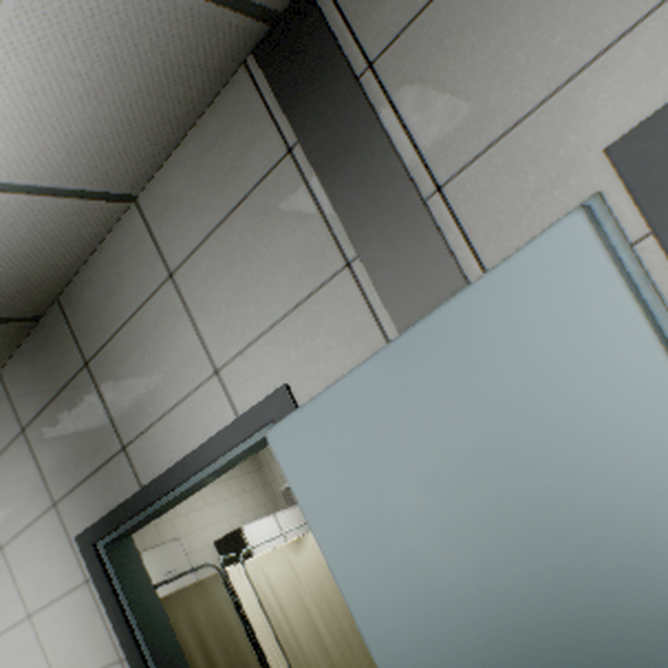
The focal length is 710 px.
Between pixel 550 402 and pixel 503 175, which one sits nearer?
pixel 550 402

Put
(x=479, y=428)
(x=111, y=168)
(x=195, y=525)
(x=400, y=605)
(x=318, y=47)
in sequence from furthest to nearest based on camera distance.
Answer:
1. (x=195, y=525)
2. (x=111, y=168)
3. (x=318, y=47)
4. (x=400, y=605)
5. (x=479, y=428)

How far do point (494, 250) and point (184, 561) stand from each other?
20.3ft

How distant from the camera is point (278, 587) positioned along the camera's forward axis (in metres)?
5.78

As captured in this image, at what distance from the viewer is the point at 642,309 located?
187cm

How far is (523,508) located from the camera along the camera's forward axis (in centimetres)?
210

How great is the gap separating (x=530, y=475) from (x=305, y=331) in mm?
1053

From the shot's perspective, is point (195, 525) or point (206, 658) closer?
point (206, 658)

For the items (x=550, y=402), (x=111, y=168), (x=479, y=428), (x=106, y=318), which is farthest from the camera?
(x=106, y=318)

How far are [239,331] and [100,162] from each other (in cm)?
86

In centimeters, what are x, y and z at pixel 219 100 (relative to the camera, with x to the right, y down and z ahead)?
(-46, -89, 293)

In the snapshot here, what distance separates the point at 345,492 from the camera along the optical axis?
254cm

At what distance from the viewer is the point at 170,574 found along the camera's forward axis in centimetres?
719

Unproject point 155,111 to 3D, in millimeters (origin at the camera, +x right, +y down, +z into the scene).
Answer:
(-688, -817, 2799)

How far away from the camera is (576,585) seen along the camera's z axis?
2.01 meters

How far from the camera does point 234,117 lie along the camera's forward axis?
2890mm

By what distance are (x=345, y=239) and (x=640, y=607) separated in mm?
1526

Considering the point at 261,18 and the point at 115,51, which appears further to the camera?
the point at 261,18

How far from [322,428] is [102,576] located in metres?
1.91

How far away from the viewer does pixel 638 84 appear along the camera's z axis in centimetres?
206

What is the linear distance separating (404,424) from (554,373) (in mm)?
537

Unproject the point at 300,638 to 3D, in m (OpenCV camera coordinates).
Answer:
(-0.28, 2.59, 5.65)

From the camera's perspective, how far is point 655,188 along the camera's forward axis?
2021mm
